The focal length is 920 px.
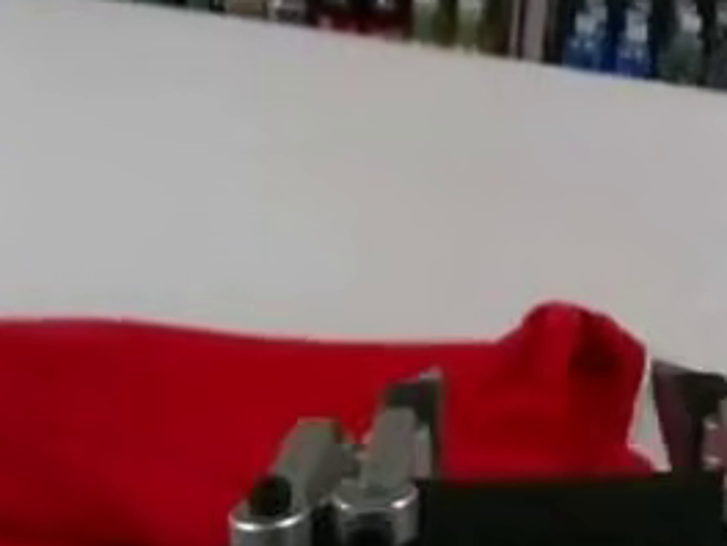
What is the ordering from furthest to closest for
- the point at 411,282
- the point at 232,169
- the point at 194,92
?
the point at 194,92 > the point at 232,169 > the point at 411,282

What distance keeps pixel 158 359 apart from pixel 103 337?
24 millimetres

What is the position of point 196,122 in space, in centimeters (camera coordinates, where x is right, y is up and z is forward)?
(-8.6, 8.1, 52.5)

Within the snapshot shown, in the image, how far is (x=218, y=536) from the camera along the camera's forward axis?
286 millimetres

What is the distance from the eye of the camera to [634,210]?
45.7 cm

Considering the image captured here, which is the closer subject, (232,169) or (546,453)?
(546,453)

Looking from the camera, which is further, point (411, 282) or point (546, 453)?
point (411, 282)

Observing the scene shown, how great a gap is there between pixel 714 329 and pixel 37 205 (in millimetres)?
307

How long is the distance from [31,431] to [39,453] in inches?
0.44

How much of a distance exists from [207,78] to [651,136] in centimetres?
26.8

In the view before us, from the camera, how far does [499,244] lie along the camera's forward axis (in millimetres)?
428

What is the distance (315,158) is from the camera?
1.624ft

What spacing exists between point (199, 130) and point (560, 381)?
10.67 inches

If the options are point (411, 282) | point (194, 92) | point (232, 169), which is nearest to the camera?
point (411, 282)

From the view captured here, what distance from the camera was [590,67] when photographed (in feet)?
4.639

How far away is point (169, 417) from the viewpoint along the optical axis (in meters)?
0.333

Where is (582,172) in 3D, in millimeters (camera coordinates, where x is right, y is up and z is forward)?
(120, 55, 491)

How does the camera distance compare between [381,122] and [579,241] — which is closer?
[579,241]

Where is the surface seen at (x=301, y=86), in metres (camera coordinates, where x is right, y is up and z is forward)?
(-0.034, 0.112, 0.569)

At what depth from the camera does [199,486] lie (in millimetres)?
305

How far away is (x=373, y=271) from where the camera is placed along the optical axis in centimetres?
41.0

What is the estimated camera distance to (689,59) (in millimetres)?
1368

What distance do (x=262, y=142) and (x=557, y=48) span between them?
99.3 centimetres
